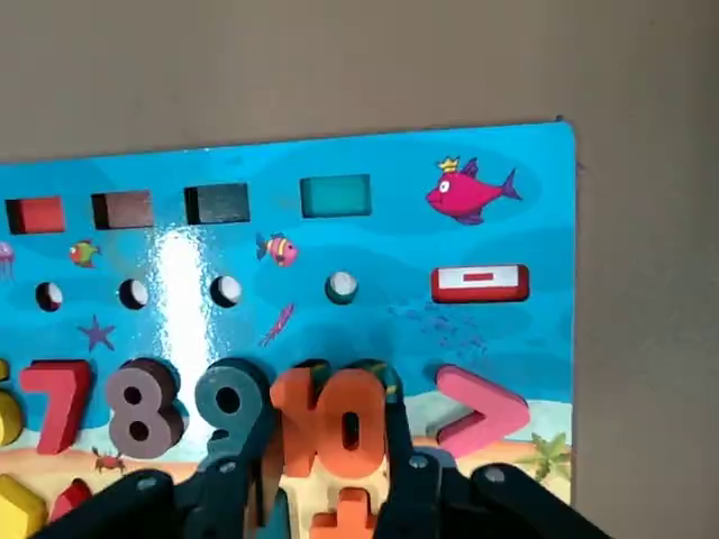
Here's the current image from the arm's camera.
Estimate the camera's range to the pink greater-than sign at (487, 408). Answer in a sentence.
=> The distance between the camera and the pink greater-than sign at (487, 408) comes out to 5.9 inches.
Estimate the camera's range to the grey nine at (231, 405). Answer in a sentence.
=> The distance between the camera and the grey nine at (231, 405) comes out to 6.6 inches.
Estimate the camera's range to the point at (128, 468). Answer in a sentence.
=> The distance between the camera and the point at (128, 468) comes out to 7.3 inches.
